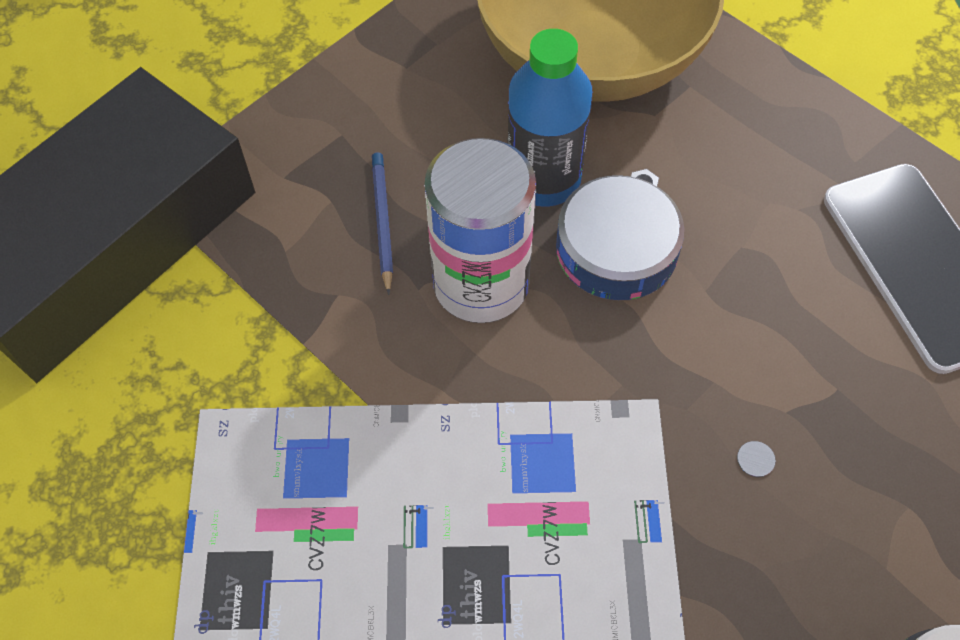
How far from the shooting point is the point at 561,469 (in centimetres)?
67.4

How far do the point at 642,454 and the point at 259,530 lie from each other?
243mm

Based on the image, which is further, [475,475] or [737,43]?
[737,43]

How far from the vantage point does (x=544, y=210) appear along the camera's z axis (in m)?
0.769

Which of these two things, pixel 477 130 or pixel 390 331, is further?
pixel 477 130

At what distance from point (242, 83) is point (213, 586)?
0.392 metres

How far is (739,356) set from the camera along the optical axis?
0.712 metres

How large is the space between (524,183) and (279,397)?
216mm

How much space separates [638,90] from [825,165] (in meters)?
0.151

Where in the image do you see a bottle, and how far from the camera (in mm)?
(551, 114), 686 mm

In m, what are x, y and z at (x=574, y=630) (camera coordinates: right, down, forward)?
(0.055, 0.181, 0.626)

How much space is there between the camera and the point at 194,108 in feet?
2.407

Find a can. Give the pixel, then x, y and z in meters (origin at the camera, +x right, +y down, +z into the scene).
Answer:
(619,237), at (0.093, -0.055, 0.716)

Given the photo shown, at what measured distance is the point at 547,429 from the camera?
2.255ft

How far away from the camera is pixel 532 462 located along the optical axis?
0.677m

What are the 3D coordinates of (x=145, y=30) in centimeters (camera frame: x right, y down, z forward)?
(-26.7, -23.1, 85.7)

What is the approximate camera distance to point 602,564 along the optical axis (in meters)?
0.645

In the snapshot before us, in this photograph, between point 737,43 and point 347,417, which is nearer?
point 347,417

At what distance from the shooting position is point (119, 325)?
2.389 feet
